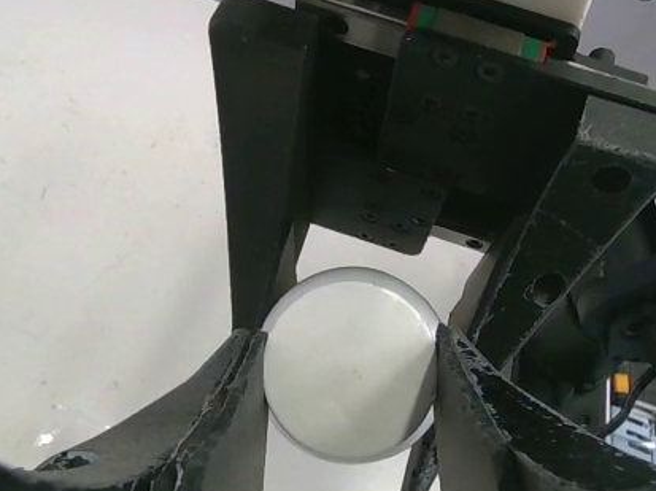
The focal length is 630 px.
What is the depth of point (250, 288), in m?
0.165
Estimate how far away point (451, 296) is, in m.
0.472
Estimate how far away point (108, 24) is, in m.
0.547
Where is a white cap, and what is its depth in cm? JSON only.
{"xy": [345, 356], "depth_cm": 13.6}
